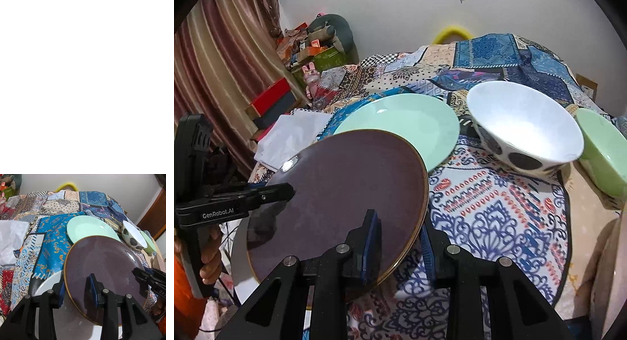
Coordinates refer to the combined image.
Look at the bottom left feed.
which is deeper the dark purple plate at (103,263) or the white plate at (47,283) The dark purple plate.
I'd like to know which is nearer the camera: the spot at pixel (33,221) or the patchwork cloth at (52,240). The patchwork cloth at (52,240).
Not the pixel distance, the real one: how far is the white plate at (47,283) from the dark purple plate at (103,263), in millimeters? 110 millimeters.
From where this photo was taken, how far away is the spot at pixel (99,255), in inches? 6.2 inches.
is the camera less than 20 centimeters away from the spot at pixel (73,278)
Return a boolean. True
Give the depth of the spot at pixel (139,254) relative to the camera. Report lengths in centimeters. 25.4 centimeters.
